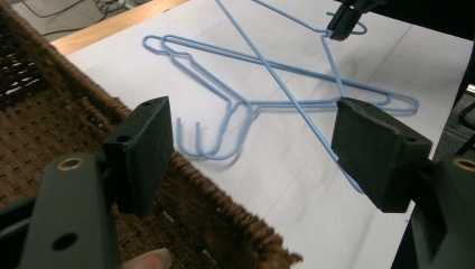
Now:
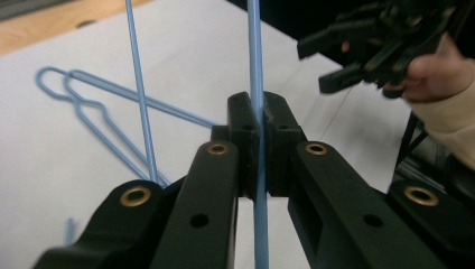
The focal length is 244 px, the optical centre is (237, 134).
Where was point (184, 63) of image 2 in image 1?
[247, 26]
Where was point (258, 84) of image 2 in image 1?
moved
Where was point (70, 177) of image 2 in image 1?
[174, 97]
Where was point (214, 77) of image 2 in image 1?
[273, 34]
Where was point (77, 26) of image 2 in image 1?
[163, 11]
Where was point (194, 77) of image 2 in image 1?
[257, 35]
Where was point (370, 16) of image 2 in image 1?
out of view
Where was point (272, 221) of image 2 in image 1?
hidden
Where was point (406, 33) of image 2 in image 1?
out of view
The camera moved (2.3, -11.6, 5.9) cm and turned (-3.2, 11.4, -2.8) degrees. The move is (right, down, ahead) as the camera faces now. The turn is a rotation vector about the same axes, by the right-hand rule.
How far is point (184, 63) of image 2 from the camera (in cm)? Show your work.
In image 1: (247, 26)
Lens distortion: small
With the camera's turn undone = (247, 26) rotated by (3.2, -11.4, 2.8) degrees = (204, 8)
Shift in y = 8 - 63 = -55 px
Pixels from centre = 8 - 134 = -126 px
Depth = (focal length × move down - pixels from centre × move ahead) / shift = (244 × (-11.6) - (-126) × 5.9) / (-55) = (-2830.4 - (-743.4)) / (-55) = -2087 / (-55) = 37.9 cm
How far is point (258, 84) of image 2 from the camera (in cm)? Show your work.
In image 1: it moved, so can't triangulate
Depth by eye ≈ 10.8 cm
